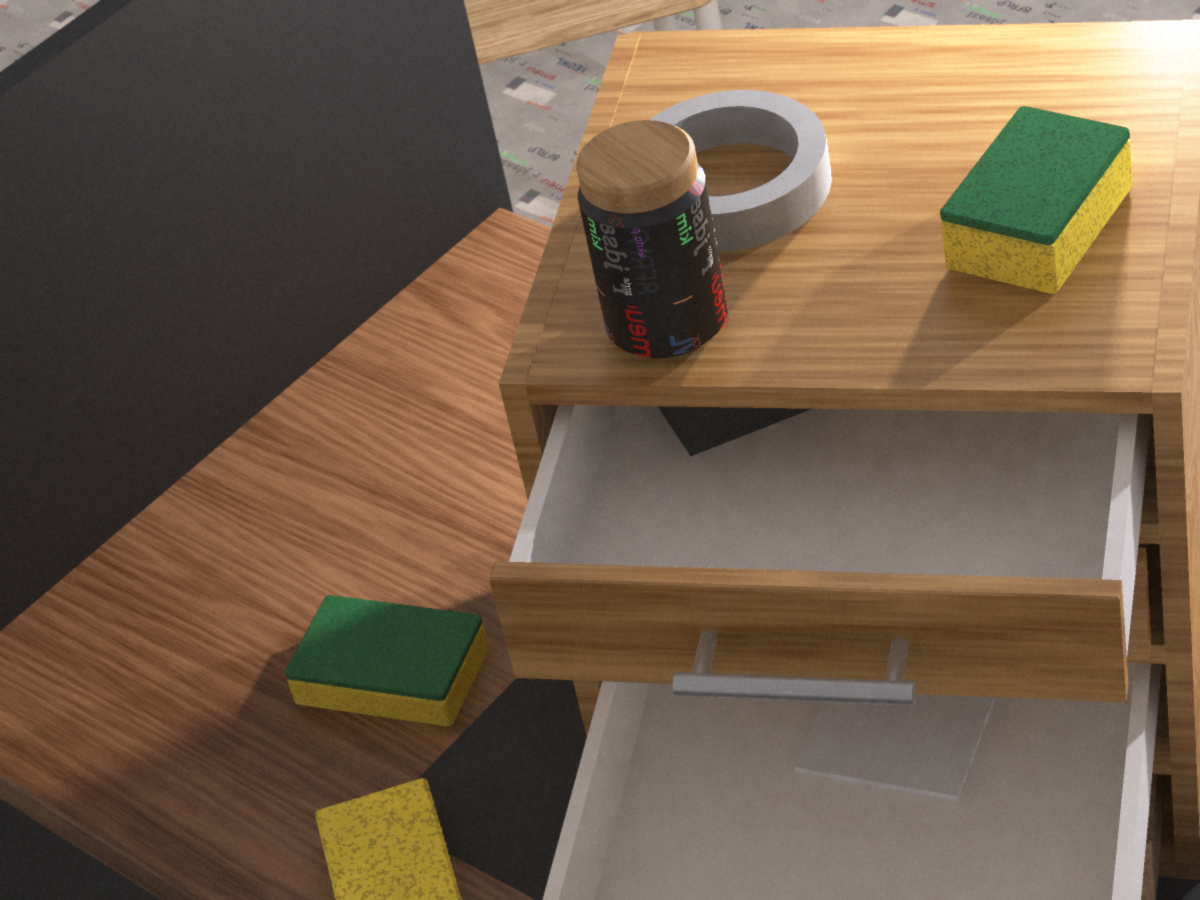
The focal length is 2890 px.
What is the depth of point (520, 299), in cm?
201.3
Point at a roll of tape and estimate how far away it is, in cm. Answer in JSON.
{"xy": [766, 128], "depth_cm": 149.9}
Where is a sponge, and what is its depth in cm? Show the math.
Pixel: (388, 660)
Opposite edges: (298, 646), (477, 672)
Span in the image = √((477 − 298)² + (672 − 646)²) = 181 px
Actual span ≈ 11.0 cm
Depth = focal length × actual span ÷ span in the image = 2890 × 11.0 ÷ 181 = 175.6 cm
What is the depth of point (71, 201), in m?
1.770
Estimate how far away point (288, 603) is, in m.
1.825
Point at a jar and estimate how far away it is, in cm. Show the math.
Pixel: (651, 239)
Opposite edges: (628, 122), (675, 356)
Span in the image = √((675 − 628)² + (356 − 122)²) = 239 px
Actual span ≈ 11.5 cm
Depth = focal length × actual span ÷ span in the image = 2890 × 11.5 ÷ 239 = 139.1 cm
